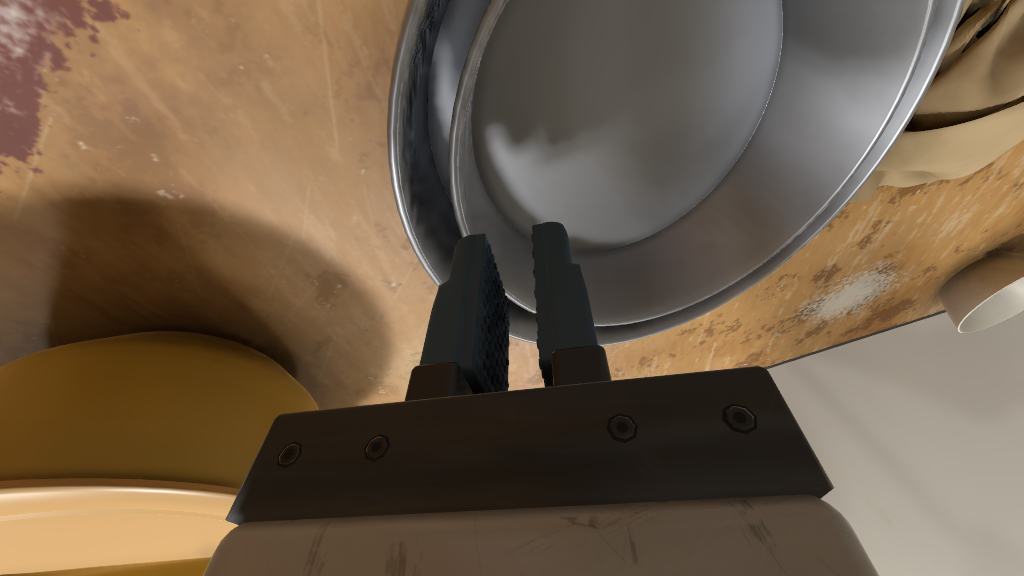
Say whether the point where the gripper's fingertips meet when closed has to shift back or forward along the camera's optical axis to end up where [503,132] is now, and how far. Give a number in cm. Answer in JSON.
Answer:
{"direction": "forward", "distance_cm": 4.9}

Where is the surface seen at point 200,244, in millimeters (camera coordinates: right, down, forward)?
(-170, -24, 199)

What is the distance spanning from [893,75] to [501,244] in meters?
0.181

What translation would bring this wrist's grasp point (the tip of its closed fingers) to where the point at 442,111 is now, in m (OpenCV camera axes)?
(-0.035, -0.076, 0.039)

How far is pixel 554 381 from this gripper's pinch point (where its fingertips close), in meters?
0.062

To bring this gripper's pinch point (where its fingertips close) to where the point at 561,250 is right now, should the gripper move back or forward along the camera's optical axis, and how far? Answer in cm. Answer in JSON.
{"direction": "back", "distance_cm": 2.7}

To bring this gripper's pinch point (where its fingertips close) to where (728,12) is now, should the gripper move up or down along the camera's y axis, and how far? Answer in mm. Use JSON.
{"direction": "up", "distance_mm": 120}

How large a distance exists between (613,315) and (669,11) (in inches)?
5.90

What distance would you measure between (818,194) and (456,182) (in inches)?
7.36

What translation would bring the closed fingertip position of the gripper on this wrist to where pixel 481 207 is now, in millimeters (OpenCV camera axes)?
(-18, -34, 51)

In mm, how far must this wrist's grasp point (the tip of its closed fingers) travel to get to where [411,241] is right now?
46

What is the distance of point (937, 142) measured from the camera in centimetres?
20.1

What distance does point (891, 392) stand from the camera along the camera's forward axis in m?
1.001

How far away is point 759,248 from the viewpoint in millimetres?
208

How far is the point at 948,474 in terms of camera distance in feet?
3.014

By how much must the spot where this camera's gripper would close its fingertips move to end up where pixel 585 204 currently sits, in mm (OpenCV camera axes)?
(42, -44, 88)

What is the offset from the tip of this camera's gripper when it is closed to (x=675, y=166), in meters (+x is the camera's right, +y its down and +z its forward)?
(0.094, -0.066, 0.084)

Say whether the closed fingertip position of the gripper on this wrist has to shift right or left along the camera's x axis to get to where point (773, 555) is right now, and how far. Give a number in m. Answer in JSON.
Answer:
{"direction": "right", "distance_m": 0.029}

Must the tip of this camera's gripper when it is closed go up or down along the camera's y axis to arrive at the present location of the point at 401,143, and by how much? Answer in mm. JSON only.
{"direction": "up", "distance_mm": 42}

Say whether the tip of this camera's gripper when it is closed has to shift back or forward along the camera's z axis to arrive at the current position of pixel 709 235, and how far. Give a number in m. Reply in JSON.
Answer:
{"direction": "forward", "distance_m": 0.097}
